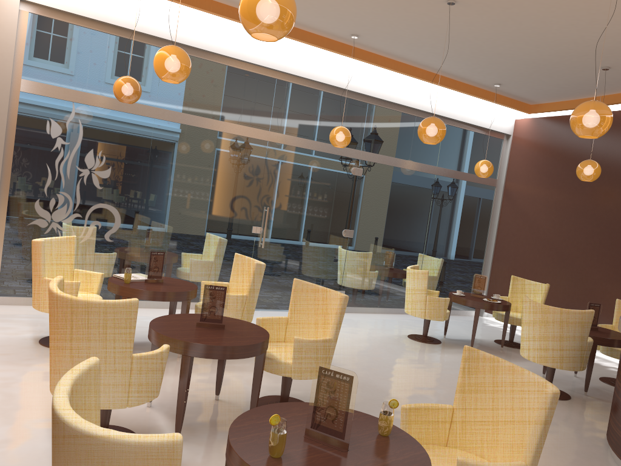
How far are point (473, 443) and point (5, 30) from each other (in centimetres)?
624

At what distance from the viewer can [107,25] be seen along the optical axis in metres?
6.55

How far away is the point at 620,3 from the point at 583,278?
188 inches

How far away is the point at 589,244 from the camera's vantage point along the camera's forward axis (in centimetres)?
861

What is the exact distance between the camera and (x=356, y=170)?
28.2 feet

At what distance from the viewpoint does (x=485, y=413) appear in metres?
2.93

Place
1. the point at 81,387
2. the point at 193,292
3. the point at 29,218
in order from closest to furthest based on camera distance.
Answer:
the point at 81,387 → the point at 193,292 → the point at 29,218

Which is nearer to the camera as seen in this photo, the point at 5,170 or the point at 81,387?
the point at 81,387

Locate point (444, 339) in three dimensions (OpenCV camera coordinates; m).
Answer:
(1.97, 1.56, 7.87)

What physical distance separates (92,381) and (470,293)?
6758 mm

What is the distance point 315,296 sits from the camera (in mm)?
4686

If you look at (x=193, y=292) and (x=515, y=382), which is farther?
(x=193, y=292)

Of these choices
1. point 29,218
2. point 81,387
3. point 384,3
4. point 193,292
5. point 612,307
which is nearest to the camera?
point 81,387

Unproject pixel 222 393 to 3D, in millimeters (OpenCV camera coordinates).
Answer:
(-745, 1354, 4541)

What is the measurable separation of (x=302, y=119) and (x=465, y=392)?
574cm

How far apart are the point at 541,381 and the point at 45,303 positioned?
168 inches

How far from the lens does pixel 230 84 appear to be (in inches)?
292

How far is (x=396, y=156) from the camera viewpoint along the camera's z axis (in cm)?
898

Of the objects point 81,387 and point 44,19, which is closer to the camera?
point 81,387

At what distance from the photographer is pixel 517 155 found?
10.0 meters

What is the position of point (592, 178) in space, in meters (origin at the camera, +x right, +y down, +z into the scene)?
(3.70, -0.72, 7.04)

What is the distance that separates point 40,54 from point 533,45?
5.90 metres

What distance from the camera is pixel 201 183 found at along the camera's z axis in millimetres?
7371
